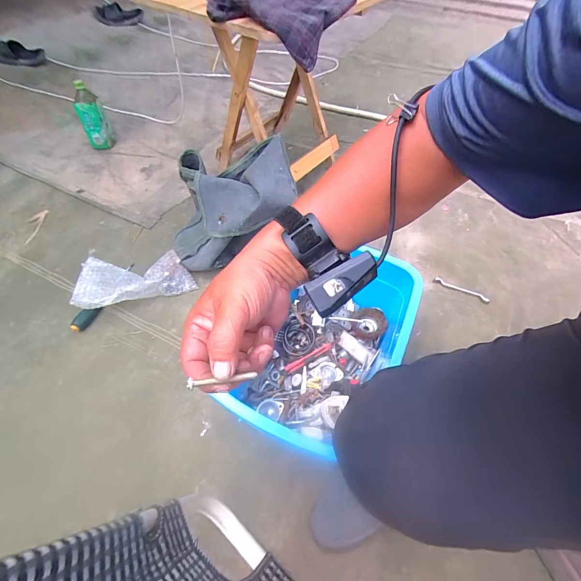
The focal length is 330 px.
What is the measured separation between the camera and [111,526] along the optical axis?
31.2 centimetres

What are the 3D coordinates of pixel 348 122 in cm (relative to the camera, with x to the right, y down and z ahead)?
(21.3, -61.5, 122.3)

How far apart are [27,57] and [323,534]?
2.222 metres

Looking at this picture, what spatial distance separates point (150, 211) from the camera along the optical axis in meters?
1.035

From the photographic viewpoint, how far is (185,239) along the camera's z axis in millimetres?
898

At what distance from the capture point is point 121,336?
772mm

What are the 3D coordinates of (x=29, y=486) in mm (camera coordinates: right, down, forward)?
(-463, 347, 592)

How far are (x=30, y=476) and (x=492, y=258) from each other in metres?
1.159

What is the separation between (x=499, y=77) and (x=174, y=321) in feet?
2.428

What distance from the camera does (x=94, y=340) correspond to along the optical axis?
30.08 inches

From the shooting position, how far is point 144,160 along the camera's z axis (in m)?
1.182

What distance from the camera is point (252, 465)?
625 millimetres

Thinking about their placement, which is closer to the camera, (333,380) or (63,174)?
(333,380)

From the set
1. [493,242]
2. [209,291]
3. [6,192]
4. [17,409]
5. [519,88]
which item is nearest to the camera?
[519,88]

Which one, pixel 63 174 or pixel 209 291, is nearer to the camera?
pixel 209 291

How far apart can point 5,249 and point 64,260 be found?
18.0 centimetres

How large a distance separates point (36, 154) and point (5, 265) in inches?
21.62

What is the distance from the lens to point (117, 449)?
0.645 metres

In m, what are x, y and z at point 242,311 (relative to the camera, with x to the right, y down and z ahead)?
(-0.038, 0.016, 0.265)

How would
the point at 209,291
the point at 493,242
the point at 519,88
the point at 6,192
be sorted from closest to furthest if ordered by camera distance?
the point at 519,88 < the point at 209,291 < the point at 493,242 < the point at 6,192

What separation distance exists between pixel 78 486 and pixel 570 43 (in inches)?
33.04

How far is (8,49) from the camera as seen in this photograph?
1542mm

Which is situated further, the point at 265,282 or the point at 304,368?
the point at 304,368
